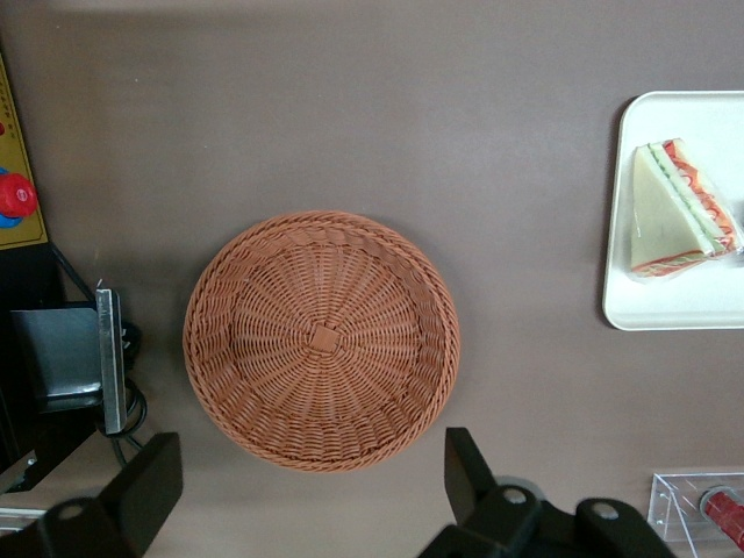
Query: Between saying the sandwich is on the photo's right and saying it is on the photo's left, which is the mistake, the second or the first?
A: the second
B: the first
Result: A: the second
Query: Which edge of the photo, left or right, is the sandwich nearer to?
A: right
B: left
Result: A: right
